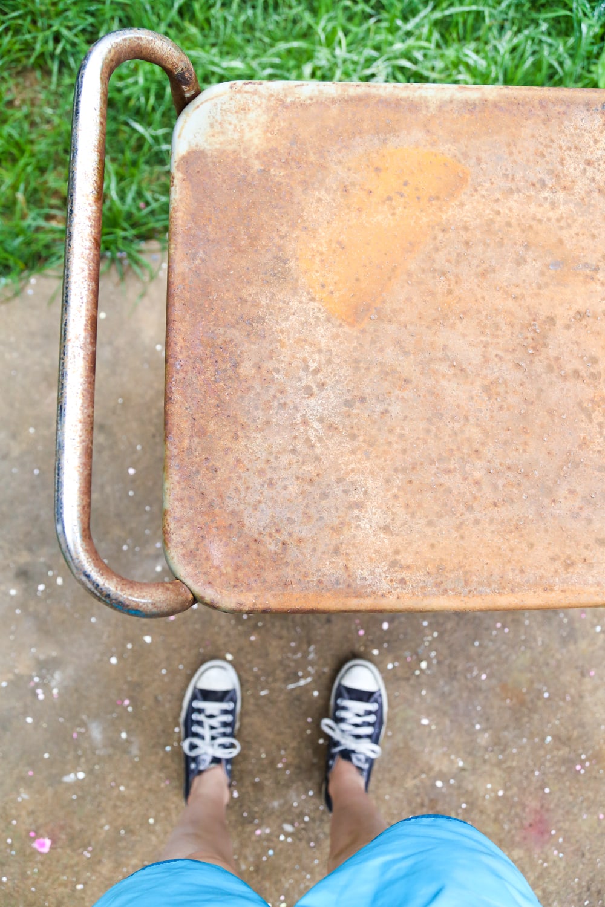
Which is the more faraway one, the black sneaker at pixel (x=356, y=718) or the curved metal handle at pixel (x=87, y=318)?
the black sneaker
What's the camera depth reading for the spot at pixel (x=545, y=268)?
~70.6 centimetres
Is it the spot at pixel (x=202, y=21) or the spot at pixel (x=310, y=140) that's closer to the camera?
the spot at pixel (x=310, y=140)
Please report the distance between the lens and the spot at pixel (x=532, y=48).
~114.1 centimetres
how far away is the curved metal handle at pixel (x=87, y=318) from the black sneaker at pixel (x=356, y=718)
~75.8 centimetres
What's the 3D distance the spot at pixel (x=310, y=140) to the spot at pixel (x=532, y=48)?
~66.5 centimetres
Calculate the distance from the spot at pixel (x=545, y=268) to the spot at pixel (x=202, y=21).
~76.7 centimetres
